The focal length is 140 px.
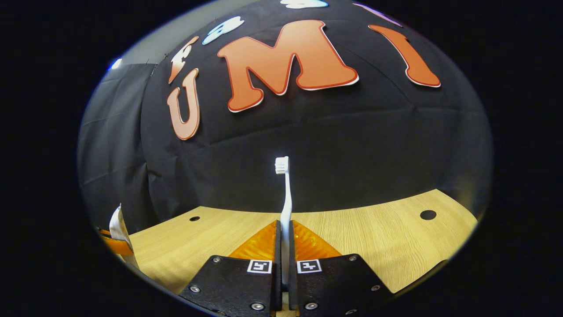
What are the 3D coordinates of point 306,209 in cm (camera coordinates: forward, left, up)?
(44.1, -8.2, -18.1)

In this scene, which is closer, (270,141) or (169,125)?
(270,141)

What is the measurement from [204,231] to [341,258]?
1.733 ft

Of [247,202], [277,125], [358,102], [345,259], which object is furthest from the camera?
[247,202]

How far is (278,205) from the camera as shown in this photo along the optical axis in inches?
18.45

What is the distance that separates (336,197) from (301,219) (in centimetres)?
13.6

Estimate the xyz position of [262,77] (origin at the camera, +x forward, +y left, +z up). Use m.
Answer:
(0.316, 0.053, 0.261)

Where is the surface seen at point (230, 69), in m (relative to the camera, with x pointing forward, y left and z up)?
(0.331, 0.163, 0.332)

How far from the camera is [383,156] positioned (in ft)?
0.98

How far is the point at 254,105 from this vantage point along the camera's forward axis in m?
0.36

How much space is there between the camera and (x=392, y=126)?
0.26 metres

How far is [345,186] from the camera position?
36.6cm

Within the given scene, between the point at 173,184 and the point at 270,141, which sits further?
the point at 173,184

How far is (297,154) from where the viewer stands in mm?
376

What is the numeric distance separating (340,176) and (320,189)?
0.253 ft

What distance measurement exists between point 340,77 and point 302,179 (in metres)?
0.33

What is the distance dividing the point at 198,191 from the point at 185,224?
212mm

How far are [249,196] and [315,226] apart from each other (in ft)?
0.87

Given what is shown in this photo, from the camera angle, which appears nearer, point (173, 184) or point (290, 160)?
point (290, 160)

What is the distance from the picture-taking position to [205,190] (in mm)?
585

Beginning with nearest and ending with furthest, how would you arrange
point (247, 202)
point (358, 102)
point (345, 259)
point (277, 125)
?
1. point (345, 259)
2. point (358, 102)
3. point (277, 125)
4. point (247, 202)

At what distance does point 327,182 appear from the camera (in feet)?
1.24

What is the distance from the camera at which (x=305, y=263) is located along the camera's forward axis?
6.2 cm
